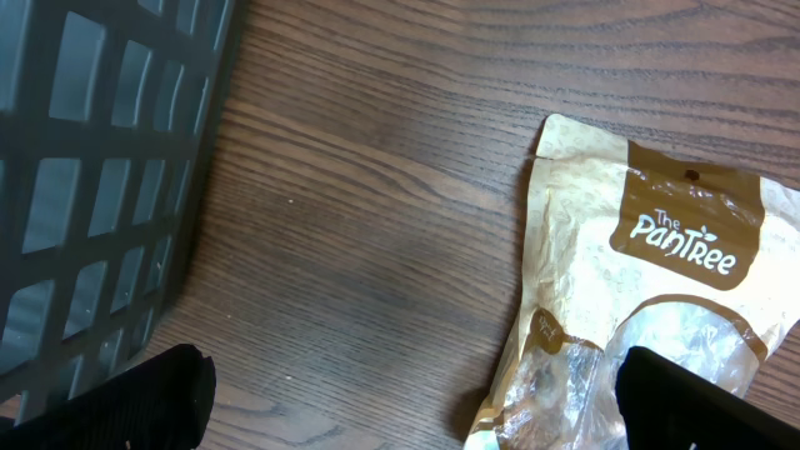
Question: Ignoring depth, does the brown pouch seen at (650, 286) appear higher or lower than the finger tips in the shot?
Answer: In the shot, the brown pouch seen at (650, 286) appears higher than the finger tips.

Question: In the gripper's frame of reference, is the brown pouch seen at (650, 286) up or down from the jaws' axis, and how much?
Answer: The gripper should go 4.3cm down.

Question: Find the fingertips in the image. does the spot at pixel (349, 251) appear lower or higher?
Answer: In the image, the spot at pixel (349, 251) appears higher than the fingertips.

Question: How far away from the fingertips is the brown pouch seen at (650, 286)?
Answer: My estimate: 16.3cm.

